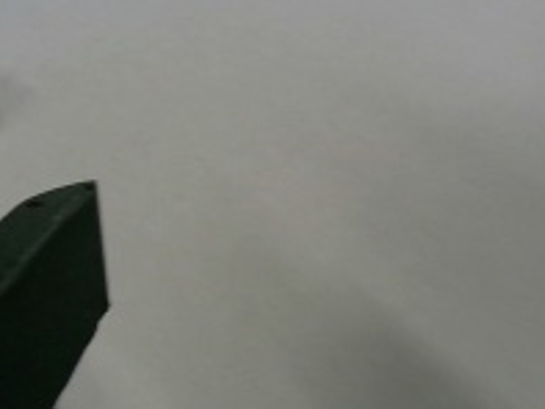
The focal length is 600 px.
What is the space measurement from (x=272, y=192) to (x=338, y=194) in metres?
0.018

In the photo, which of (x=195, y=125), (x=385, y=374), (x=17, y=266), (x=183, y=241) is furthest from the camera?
(x=195, y=125)

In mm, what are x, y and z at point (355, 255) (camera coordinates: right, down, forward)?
(21, 13, 153)

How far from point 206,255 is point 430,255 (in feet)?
0.187

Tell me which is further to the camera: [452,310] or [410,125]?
[410,125]

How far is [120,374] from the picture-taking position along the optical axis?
141 millimetres

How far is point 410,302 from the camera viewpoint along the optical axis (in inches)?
5.72

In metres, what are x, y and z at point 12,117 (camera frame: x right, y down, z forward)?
(-0.081, -0.027, 0.189)

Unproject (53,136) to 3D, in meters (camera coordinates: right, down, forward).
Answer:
(-0.066, -0.021, 0.184)

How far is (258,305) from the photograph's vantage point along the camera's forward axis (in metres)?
0.148

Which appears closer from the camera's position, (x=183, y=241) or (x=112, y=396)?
(x=112, y=396)

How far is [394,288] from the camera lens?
0.147 meters

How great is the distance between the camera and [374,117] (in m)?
0.178

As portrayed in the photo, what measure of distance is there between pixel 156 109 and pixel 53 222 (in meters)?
0.112

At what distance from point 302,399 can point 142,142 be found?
0.089m

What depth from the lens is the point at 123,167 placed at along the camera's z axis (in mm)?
175

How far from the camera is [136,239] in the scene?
0.161m

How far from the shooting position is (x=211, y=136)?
0.179 metres

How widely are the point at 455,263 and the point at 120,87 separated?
0.382 feet

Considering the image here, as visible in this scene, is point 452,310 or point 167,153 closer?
point 452,310

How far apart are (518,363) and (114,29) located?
0.541 feet

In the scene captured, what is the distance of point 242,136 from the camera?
17.8 centimetres

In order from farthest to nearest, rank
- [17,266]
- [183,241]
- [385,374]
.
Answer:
1. [183,241]
2. [385,374]
3. [17,266]
